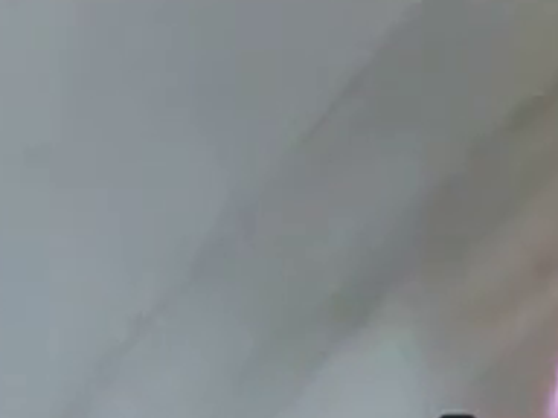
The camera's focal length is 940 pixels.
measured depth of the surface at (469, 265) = 109 mm
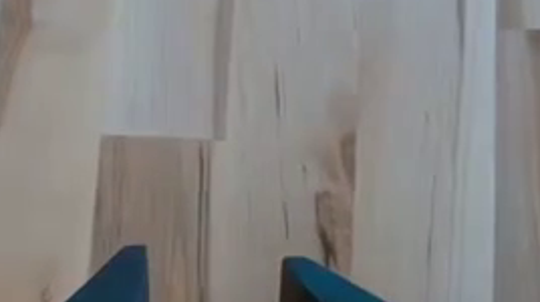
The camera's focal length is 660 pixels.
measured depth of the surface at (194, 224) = 222 mm
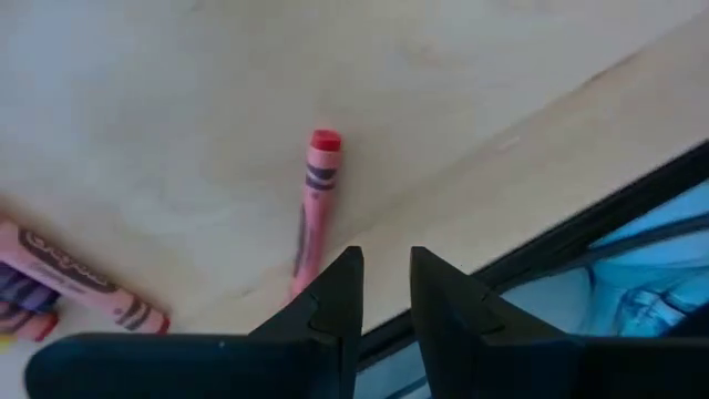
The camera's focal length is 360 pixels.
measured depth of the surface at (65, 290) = 104 mm
